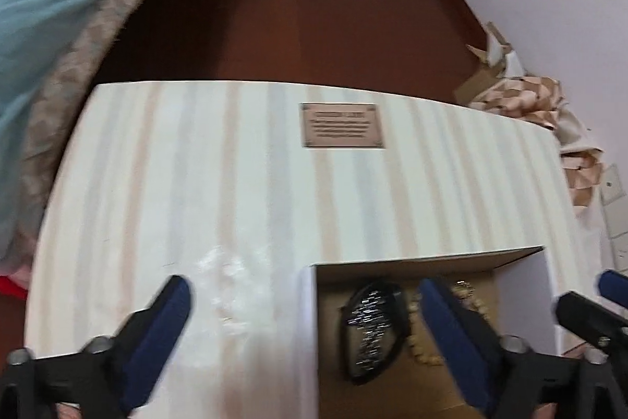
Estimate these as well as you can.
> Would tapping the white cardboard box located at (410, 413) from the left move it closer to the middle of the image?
no
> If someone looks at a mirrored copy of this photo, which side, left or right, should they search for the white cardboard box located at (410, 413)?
left
